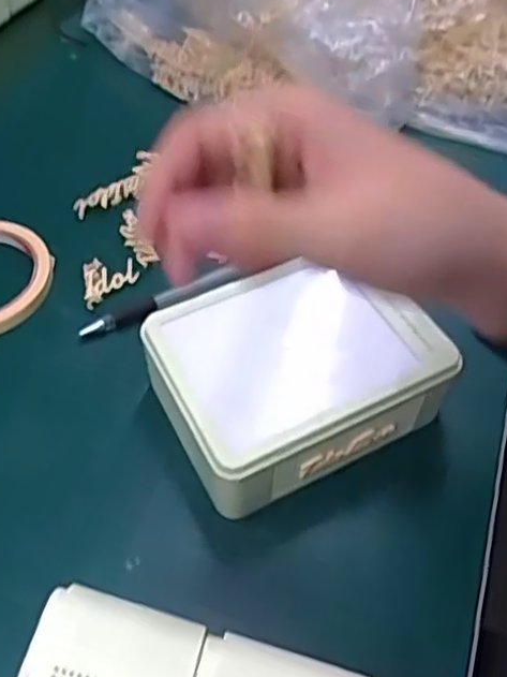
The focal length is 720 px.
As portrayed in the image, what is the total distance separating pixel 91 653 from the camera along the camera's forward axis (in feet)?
0.771

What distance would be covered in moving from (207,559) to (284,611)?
47 mm

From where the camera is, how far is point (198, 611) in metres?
0.355

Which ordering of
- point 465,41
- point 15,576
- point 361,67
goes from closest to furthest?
point 15,576, point 361,67, point 465,41

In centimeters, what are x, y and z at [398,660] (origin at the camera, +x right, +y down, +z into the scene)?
(7.4, 16.5, 39.3)

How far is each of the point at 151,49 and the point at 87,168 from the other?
0.134 meters

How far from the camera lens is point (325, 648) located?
380mm

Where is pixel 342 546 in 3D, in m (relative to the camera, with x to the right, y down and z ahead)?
(0.046, 0.107, 0.389)

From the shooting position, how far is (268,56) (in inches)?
21.93

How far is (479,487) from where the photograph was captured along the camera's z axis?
1.355 feet

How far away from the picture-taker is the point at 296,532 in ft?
1.245

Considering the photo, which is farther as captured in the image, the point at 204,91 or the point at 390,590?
the point at 204,91

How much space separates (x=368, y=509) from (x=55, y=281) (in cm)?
23.9

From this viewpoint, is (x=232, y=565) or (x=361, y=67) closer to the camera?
(x=232, y=565)

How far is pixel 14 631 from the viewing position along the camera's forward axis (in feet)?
1.107

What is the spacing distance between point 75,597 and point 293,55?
421 mm

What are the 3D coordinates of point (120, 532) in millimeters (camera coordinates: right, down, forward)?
(-66, 95, 364)

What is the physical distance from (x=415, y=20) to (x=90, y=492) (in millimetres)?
435

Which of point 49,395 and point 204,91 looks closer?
point 49,395

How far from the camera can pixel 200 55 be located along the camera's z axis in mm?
591

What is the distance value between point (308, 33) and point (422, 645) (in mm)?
405

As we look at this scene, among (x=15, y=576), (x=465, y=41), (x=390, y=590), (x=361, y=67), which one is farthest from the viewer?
(x=465, y=41)

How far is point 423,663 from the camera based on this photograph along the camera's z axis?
39.5 cm
